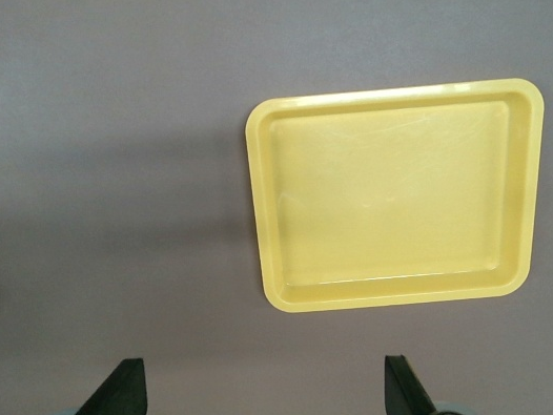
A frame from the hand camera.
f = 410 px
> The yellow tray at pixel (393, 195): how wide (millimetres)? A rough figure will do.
around 335 millimetres
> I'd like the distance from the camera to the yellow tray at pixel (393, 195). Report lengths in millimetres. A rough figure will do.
around 504 millimetres
